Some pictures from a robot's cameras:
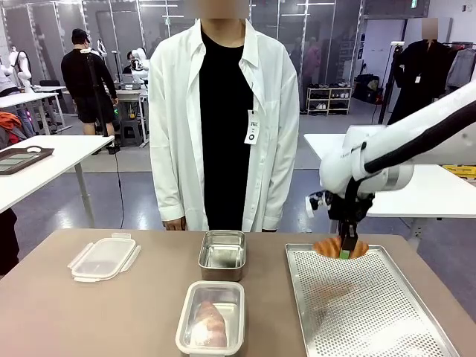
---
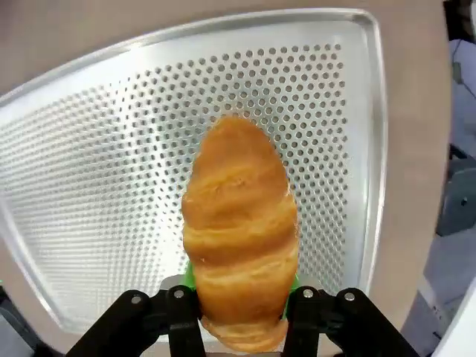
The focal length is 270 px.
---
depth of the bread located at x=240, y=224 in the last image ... 3.8 in
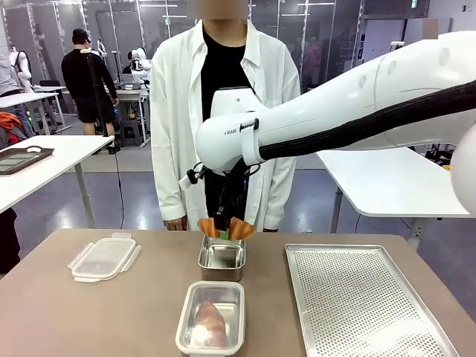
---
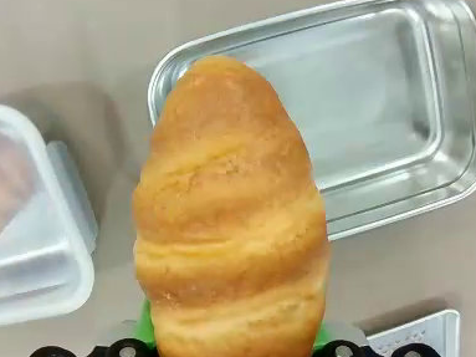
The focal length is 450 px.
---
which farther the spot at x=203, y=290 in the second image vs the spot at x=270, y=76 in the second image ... the spot at x=270, y=76 in the second image
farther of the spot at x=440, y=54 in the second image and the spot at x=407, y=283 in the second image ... the spot at x=407, y=283 in the second image
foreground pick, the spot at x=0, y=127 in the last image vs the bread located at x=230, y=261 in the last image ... the bread located at x=230, y=261 in the last image
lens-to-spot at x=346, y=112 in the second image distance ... 7.4 in
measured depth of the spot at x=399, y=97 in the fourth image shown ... 11.1 in
